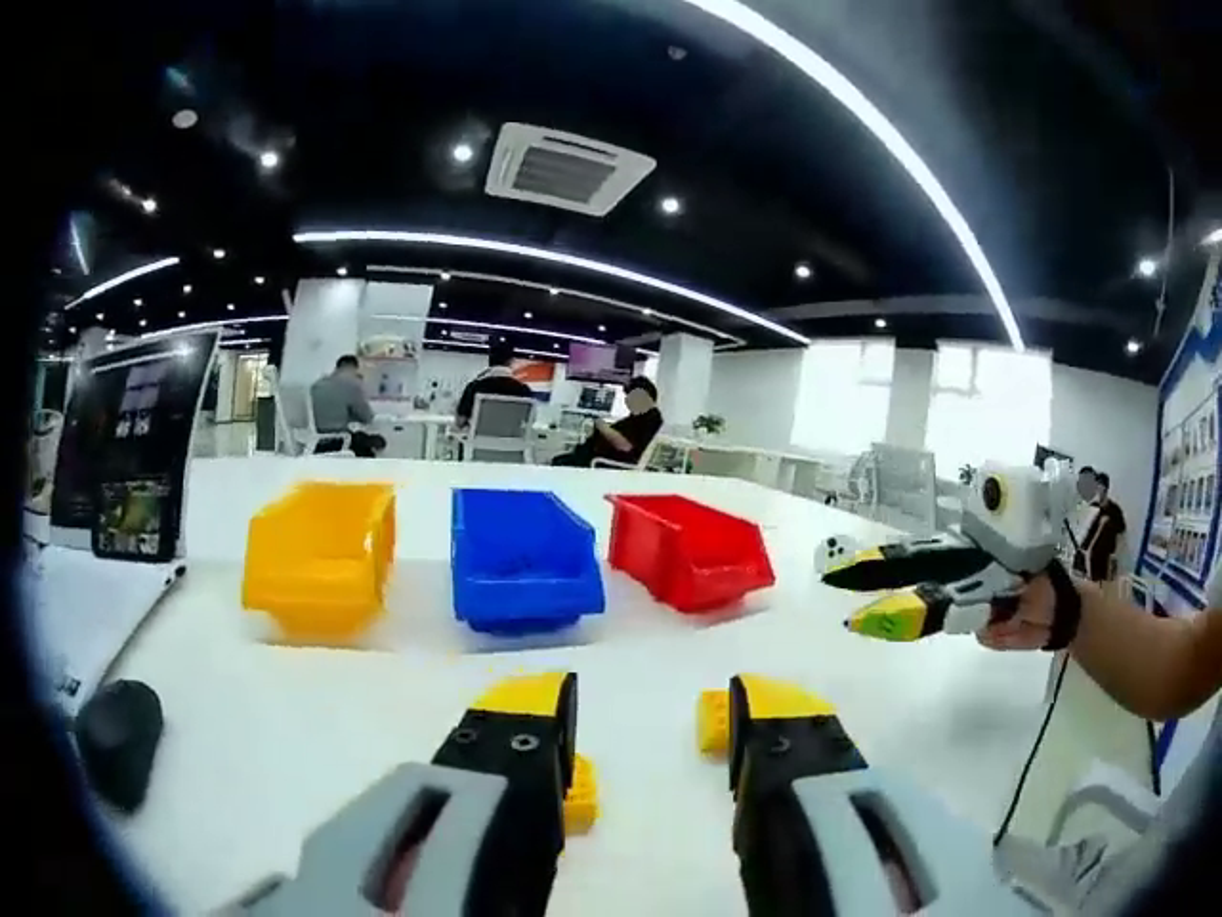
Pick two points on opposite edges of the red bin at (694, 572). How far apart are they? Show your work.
True size ≈ 17.3 cm
Edges: (610, 554), (766, 554)
Size in pixels = 766 - 610 = 156 px
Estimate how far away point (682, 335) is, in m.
5.819
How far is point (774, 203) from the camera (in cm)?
233.4
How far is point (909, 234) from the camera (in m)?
2.134
